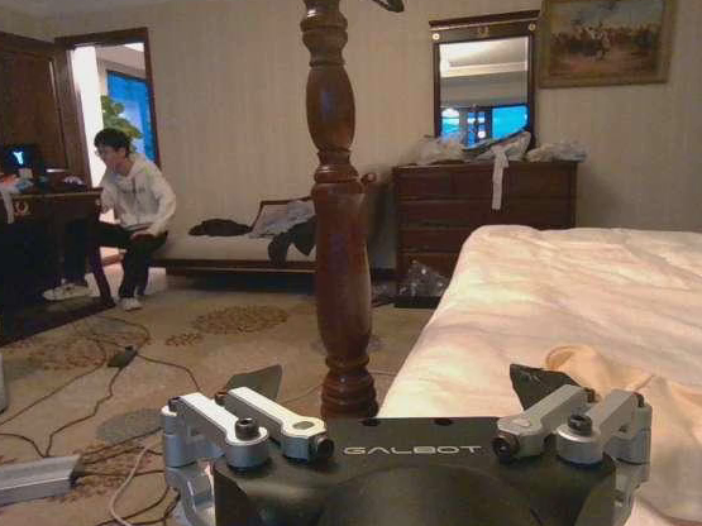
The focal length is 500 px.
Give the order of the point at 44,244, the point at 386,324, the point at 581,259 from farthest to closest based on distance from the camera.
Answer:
the point at 44,244 > the point at 386,324 > the point at 581,259

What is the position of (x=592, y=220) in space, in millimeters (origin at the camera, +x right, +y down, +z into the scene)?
(1762, -309, 3546)

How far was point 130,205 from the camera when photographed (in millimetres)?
3620

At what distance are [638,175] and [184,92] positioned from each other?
363.9 centimetres

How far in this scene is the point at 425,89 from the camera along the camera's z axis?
369.5 cm

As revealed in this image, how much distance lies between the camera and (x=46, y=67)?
14.398 feet

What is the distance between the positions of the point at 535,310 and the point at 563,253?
0.60m

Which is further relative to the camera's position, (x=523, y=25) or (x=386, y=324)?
(x=523, y=25)

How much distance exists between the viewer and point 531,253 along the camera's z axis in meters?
1.30

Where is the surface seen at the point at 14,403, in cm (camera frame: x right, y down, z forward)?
(-133.0, 55.9, 201.2)

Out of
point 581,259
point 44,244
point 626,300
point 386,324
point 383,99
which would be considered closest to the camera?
point 626,300

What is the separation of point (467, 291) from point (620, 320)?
0.28m

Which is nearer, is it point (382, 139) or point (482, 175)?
point (482, 175)

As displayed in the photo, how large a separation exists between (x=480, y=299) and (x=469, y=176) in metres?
2.51

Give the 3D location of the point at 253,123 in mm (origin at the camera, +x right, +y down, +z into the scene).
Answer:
(-798, -1154, 4134)

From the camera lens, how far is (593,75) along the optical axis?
3.36 metres

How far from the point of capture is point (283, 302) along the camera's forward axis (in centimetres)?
343.5

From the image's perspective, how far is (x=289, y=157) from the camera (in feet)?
13.45

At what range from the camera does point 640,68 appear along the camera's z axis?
3.27 meters

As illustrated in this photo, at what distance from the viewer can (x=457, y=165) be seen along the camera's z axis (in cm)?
324.6

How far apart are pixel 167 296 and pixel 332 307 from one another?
3177mm

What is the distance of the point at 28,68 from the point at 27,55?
0.11 m

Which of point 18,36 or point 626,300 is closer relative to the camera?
point 626,300
